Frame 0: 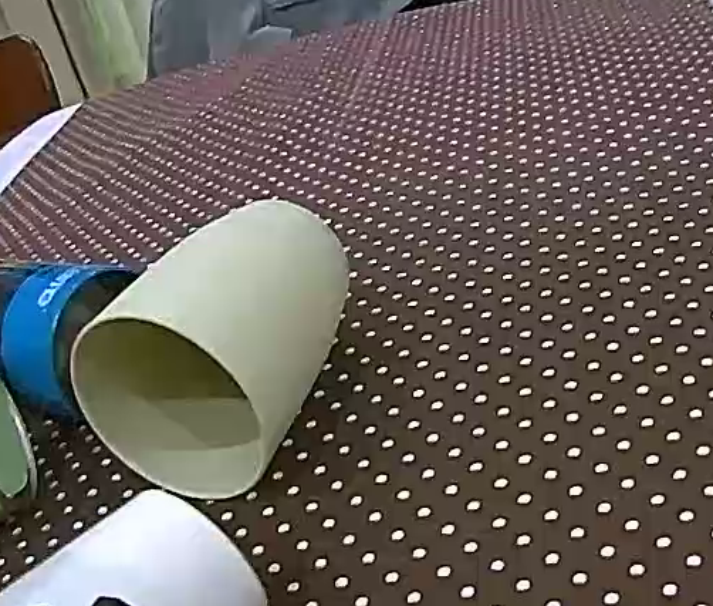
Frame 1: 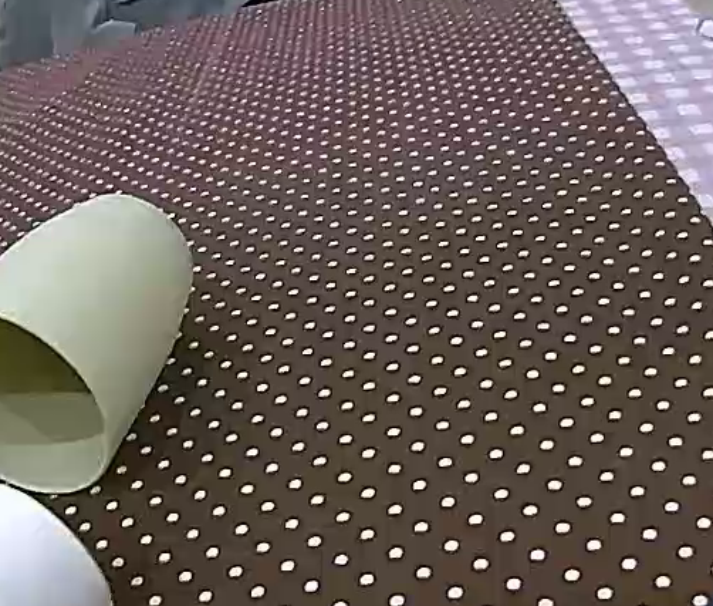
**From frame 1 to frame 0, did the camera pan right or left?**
left

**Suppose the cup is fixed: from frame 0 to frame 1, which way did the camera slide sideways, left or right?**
right

